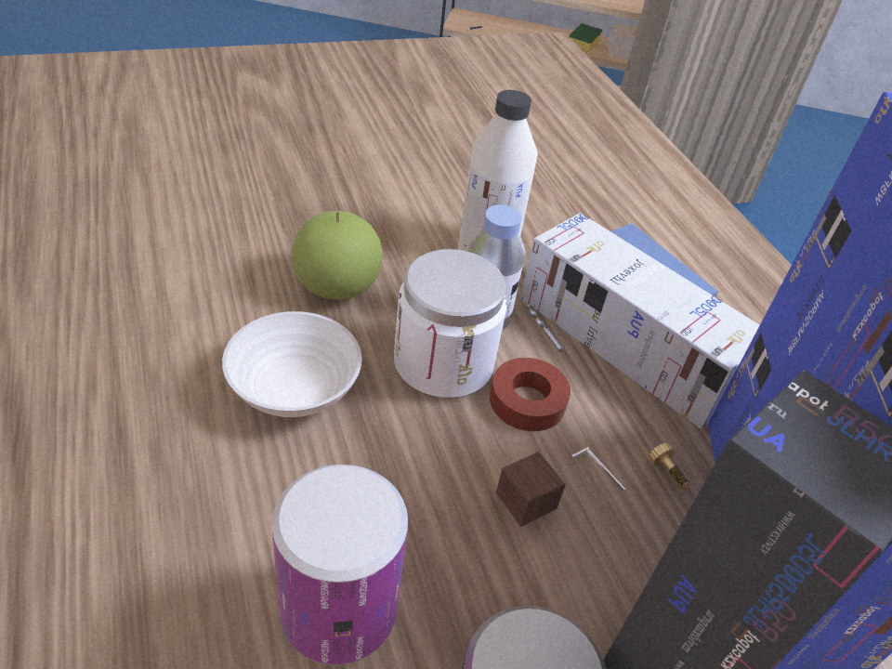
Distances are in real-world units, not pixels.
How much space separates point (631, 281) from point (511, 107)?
17.9cm

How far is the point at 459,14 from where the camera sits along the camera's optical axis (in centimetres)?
228.9

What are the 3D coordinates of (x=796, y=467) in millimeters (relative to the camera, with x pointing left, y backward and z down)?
(-148, -331, 56)

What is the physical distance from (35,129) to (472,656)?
29.23 inches

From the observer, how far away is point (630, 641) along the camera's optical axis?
1.514 feet

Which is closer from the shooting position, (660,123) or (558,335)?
(558,335)

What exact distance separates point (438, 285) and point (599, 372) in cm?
17.9

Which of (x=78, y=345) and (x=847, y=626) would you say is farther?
(x=78, y=345)

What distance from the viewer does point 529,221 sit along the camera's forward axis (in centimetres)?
83.5

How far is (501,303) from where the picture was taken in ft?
1.967

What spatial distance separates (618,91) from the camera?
1077mm

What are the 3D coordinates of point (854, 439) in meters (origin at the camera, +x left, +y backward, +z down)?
(-0.180, -0.346, 0.046)

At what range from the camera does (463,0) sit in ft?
9.060

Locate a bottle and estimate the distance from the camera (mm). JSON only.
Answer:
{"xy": [500, 164], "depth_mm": 690}

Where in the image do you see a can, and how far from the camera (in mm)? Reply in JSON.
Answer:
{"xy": [338, 561], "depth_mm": 408}

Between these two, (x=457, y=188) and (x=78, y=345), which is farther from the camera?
(x=457, y=188)

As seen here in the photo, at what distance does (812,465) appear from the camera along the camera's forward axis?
0.333 metres

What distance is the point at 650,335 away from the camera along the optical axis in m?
0.643

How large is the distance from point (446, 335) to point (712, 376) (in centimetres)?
21.3
